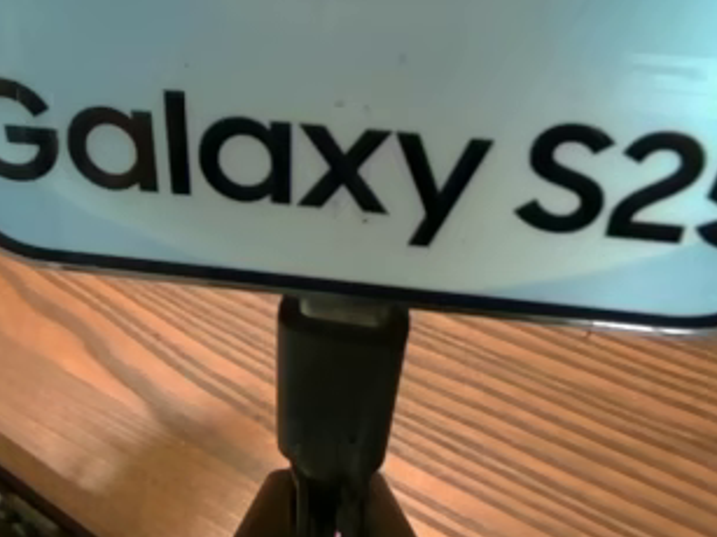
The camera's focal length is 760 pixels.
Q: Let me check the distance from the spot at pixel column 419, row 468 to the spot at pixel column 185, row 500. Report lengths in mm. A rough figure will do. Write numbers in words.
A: One hundred forty-five millimetres.
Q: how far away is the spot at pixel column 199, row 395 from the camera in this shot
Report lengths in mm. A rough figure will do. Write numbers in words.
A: Four hundred twenty-four millimetres.
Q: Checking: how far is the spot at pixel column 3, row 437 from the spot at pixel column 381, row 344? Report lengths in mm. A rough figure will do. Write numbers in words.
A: Four hundred ninety millimetres.
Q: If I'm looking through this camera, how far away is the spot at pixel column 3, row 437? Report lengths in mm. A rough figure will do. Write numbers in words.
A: Four hundred ninety-eight millimetres.
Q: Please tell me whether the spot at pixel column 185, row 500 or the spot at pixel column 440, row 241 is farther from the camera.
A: The spot at pixel column 185, row 500.
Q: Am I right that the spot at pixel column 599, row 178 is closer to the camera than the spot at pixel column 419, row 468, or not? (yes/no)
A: Yes.
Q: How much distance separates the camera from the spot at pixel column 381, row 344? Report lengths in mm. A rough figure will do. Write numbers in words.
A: Eighty-three millimetres.
